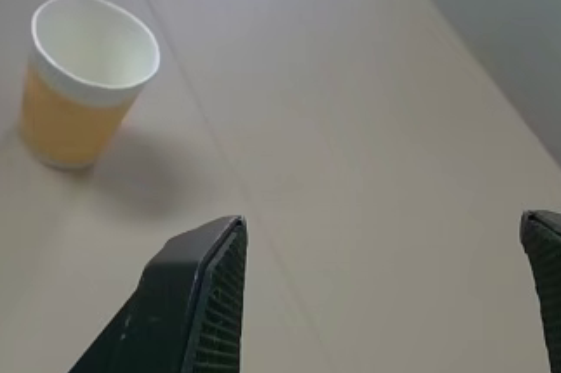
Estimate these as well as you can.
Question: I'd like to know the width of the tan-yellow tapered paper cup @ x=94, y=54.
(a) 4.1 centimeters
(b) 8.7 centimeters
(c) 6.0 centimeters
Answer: (c)

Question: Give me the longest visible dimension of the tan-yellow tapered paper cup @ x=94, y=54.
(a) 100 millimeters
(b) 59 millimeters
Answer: (a)

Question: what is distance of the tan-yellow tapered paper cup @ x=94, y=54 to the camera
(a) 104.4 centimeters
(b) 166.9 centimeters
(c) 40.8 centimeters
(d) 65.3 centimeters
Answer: (c)

